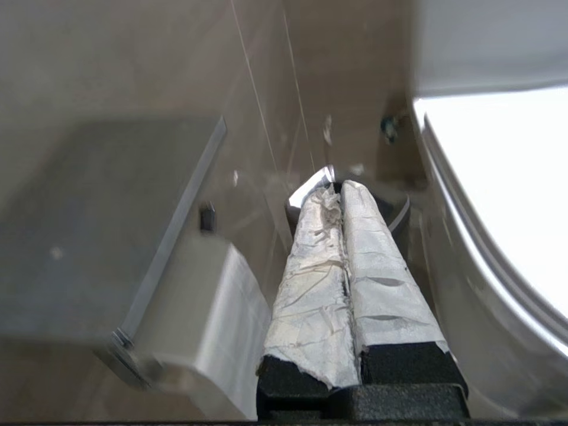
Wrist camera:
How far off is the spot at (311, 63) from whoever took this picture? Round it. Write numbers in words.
ninety-nine centimetres
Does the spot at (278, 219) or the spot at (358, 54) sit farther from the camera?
the spot at (358, 54)
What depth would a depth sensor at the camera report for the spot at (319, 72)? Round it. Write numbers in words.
one hundred centimetres
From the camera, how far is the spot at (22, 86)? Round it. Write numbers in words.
twenty-three centimetres
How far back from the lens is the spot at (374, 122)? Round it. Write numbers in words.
one hundred nine centimetres
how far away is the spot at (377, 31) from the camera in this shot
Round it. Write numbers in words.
ninety-one centimetres
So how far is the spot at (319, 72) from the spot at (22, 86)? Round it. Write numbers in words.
eighty-six centimetres
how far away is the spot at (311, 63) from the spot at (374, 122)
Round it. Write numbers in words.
twenty-five centimetres
